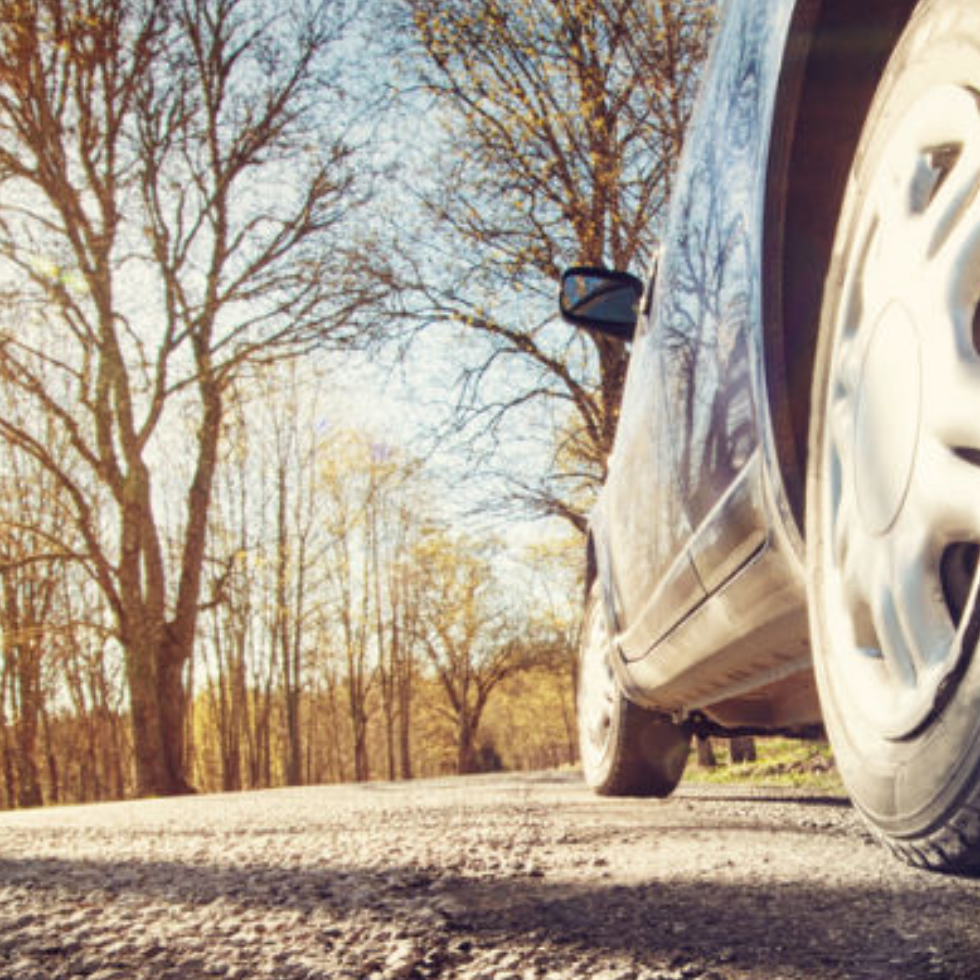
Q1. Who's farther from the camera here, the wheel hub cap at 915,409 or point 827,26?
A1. point 827,26

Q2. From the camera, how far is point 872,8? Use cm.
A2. approx. 107.4 cm

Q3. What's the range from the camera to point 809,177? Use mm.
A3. approx. 1172 mm

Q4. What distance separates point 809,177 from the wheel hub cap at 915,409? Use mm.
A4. approx. 360 mm

